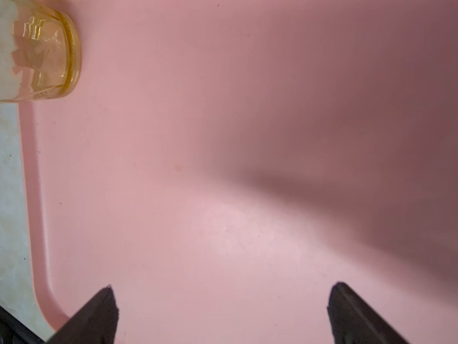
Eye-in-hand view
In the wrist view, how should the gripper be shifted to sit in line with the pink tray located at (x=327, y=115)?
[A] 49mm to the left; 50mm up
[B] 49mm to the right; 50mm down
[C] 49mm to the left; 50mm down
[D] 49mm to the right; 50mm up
[D] 49mm to the right; 50mm up
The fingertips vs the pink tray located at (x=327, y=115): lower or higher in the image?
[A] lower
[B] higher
[A] lower
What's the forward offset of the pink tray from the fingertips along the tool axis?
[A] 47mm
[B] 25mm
[A] 47mm
